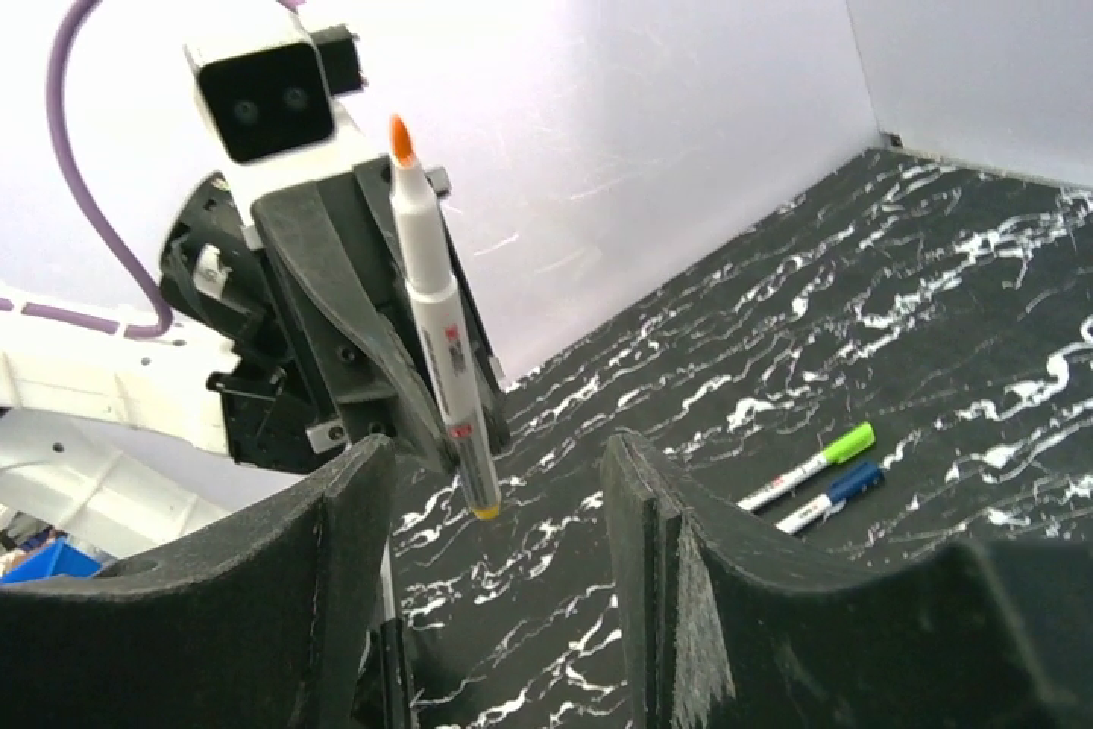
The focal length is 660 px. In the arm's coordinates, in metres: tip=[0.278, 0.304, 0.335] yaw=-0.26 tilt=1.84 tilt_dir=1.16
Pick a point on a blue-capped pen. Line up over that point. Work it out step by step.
Blue-capped pen: pixel (863, 477)
Where the gripper would land: (498, 447)
Error right in the image: about 0.113 m
Error up in the image: about 0.220 m (measured parallel to the ground, though from here the point appears below the landing spot)
Image right, in the arm's axes = (cos(yaw), sin(yaw)) = (cos(-0.26), sin(-0.26)) = (0.966, -0.257)
Image up, in the arm's axes = (-sin(yaw), cos(yaw)) = (0.257, 0.966)
Move = error right * image right + error up * image up = 0.113 * (0.966, -0.257) + 0.220 * (0.257, 0.966) = (0.166, 0.183) m
Target = tip + move = (0.278, 0.304) + (0.166, 0.183) = (0.444, 0.487) m
Distance to move = sqrt(0.166^2 + 0.183^2) = 0.247 m
Lined up already (within 0.02 m)? 0.247 >= 0.02, so no
